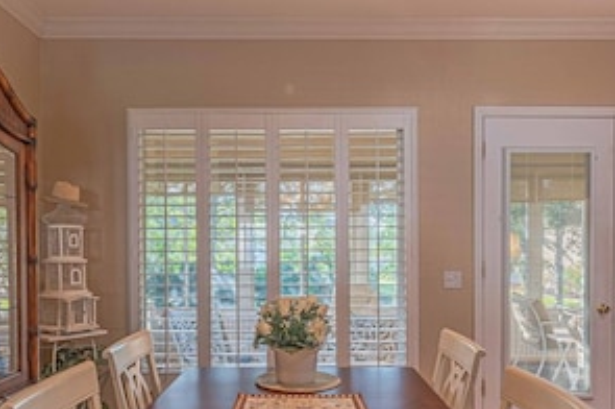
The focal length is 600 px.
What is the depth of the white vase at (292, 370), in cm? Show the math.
Opposite edges: (273, 367), (317, 367)
True size ≈ 16.3 cm
Size in pixels = 317 − 273 = 44 px
Depth = focal length × true size ÷ size in pixels = 600 × 16.3 ÷ 44 = 222.3 cm
